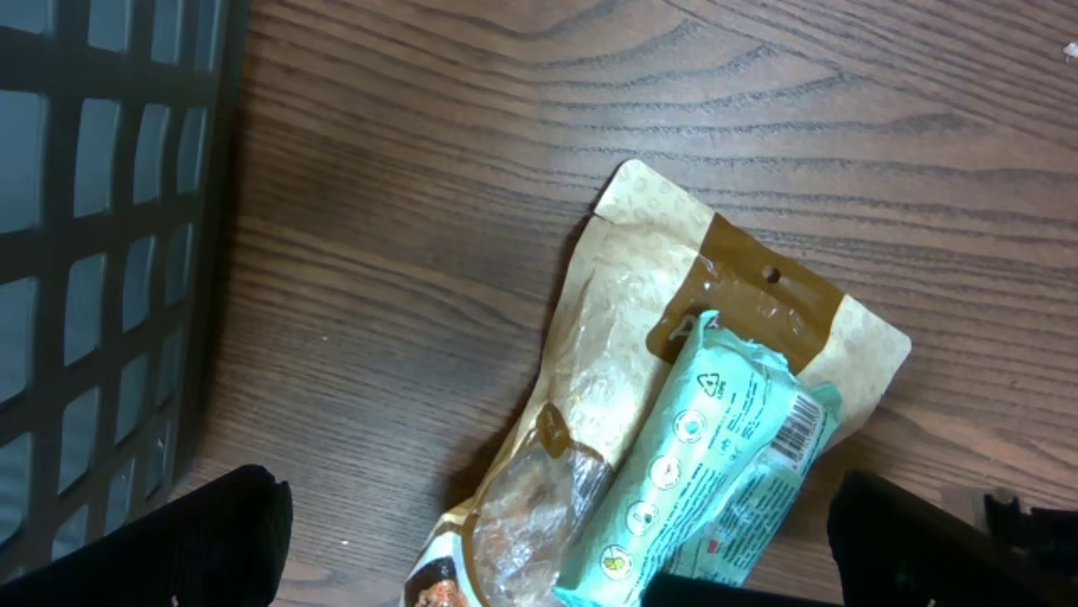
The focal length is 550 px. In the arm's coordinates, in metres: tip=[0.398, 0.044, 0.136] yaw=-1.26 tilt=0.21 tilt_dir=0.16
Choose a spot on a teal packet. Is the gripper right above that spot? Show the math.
Teal packet: at (738, 429)
Going straight down, the gripper lands at: (529, 301)
Gap right in the image ≈ 0.076 m
Gap up in the image ≈ -0.037 m
Image right, in the arm's axes = (cos(yaw), sin(yaw)) = (cos(-1.26), sin(-1.26)) = (0.306, -0.952)
Image up, in the arm's axes = (-sin(yaw), cos(yaw)) = (0.952, 0.306)
Move = gap right × image right + gap up × image up = 0.076 × (0.306, -0.952) + (-0.037) × (0.952, 0.306) = (-0.012, -0.084) m
Target = tip + move = (0.398, 0.044) + (-0.012, -0.084) = (0.386, -0.040) m
Distance to move = √((-0.012)² + (-0.084)²) = 0.085 m
Lined up (within 0.02 m)? 0.085 ≥ 0.02, so no
